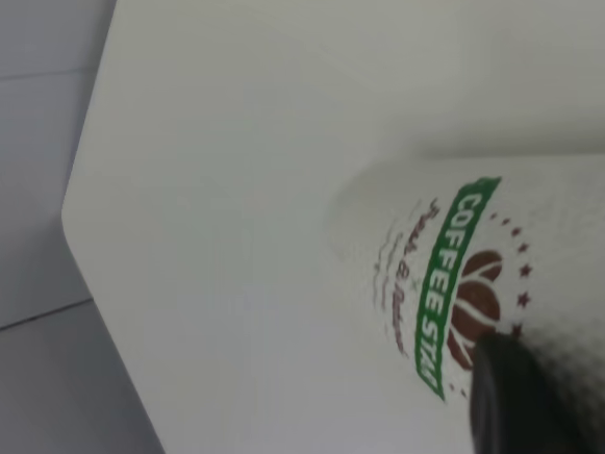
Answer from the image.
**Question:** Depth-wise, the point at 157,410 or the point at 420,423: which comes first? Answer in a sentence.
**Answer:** Comparing how far the point at 157,410 and the point at 420,423 are from the camera, the nearer is the point at 420,423.

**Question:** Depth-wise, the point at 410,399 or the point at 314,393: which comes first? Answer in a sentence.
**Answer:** Comparing how far the point at 410,399 and the point at 314,393 are from the camera, the nearer is the point at 410,399.

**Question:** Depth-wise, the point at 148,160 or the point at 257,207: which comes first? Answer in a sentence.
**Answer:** Comparing how far the point at 148,160 and the point at 257,207 are from the camera, the nearer is the point at 257,207.

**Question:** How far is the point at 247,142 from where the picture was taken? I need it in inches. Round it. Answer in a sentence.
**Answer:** From where the picture was taken, the point at 247,142 is about 13 inches away.

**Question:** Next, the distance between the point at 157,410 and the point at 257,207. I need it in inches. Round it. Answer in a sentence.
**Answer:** Taking depth into account, the point at 157,410 and the point at 257,207 are 11 inches apart.

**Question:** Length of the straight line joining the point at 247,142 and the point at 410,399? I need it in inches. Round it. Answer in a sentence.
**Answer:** The point at 410,399 lies at a distance from the point at 247,142 of about 6 inches.

